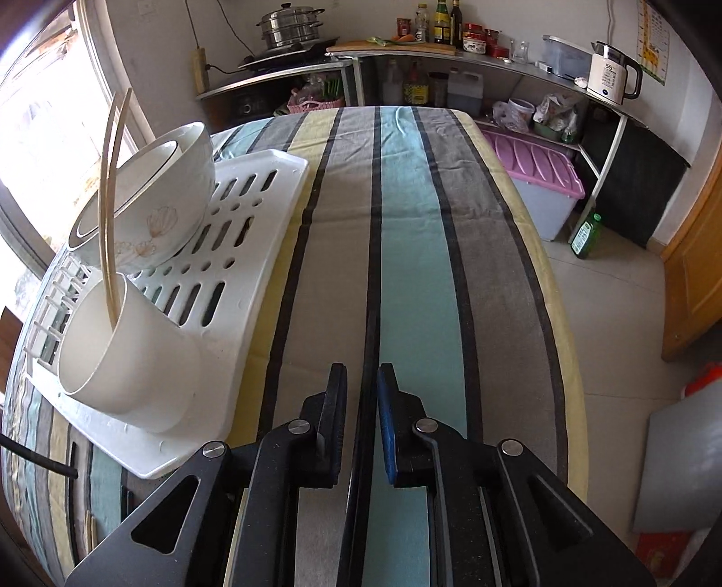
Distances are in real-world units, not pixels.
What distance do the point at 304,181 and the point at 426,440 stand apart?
0.747 feet

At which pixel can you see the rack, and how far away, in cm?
(253, 253), 17.1 cm

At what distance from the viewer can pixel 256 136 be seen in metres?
0.307

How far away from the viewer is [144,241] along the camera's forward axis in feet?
0.470

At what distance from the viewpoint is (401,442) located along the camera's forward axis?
0.075m

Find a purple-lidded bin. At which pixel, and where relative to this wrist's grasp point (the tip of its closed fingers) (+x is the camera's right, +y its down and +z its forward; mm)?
(537, 176), offset (676, -515, 686)

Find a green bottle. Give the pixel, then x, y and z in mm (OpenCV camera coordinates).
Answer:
(587,235), at (989, -293, 876)

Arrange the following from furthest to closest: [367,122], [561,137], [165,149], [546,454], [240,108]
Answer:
1. [240,108]
2. [561,137]
3. [367,122]
4. [165,149]
5. [546,454]

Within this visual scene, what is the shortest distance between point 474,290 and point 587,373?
3.217 ft

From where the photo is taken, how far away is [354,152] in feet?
0.825

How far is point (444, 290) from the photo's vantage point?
0.518 ft

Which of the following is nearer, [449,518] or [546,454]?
[449,518]

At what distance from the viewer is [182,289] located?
17.3cm

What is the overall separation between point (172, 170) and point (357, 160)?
16.8 centimetres

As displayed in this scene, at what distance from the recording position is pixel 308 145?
0.272 m

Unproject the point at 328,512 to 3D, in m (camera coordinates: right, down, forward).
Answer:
(-0.014, 0.098, 0.102)

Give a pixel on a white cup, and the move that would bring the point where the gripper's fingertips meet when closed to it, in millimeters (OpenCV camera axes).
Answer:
(131, 361), offset (-97, -12, -43)

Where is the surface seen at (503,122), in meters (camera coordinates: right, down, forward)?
(0.636, -0.797, 0.910)

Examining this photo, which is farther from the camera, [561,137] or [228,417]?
[561,137]

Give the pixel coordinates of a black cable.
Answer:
(40, 458)

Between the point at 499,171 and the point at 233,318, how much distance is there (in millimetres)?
255

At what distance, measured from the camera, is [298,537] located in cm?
9.5
